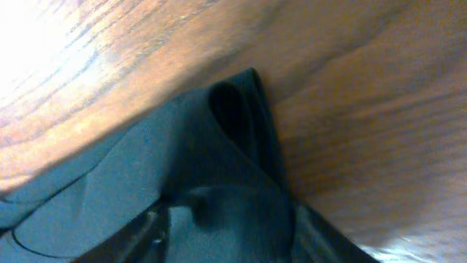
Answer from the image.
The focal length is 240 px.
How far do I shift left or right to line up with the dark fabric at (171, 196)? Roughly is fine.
It's 0.03 meters to the left.
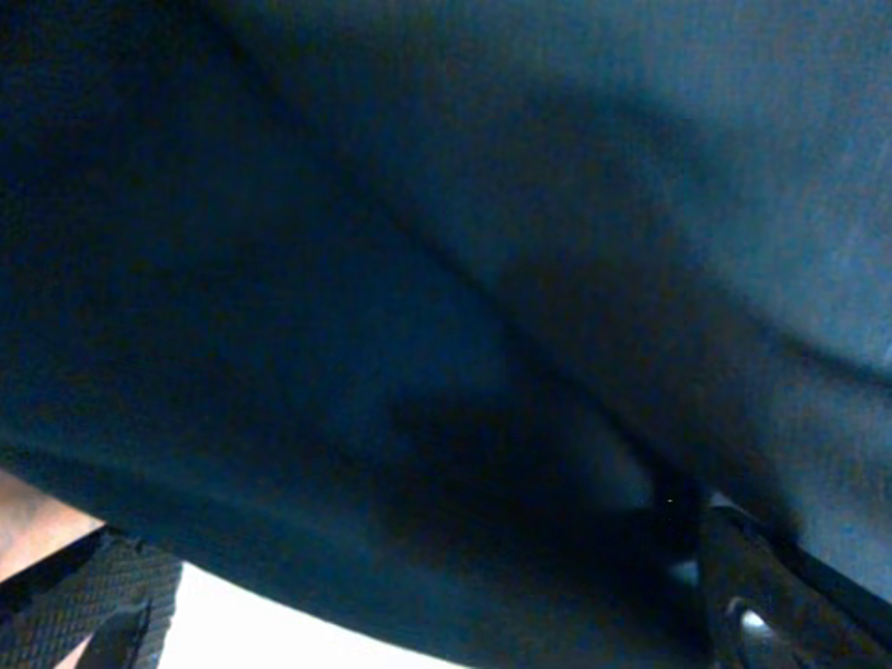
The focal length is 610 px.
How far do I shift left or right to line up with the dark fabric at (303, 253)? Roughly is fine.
It's 0.02 meters to the left.
